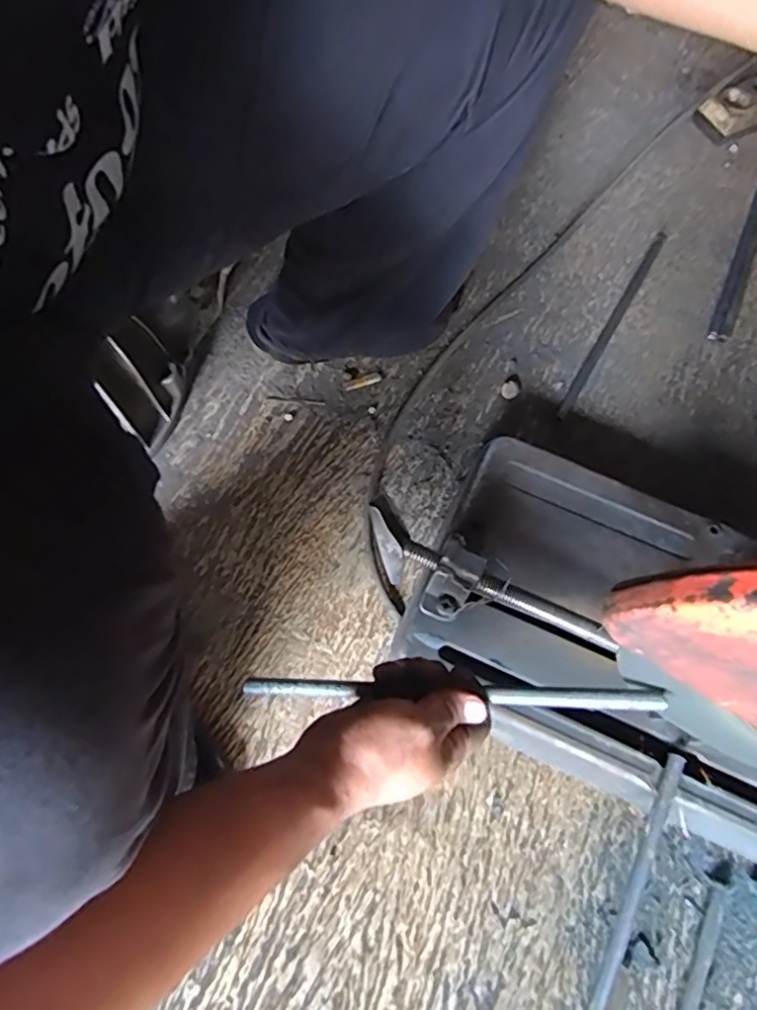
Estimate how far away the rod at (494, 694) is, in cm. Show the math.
Opposite edges: (241, 688), (666, 702)
Physical size ≈ 29.0 cm
Apparent size = sqrt((666 - 241)^2 + (702 - 688)^2) = 425 px
Focal length ≈ 610 px
Depth = focal length * physical size / apparent size = 610 * 29.0 / 425 = 41.6 cm
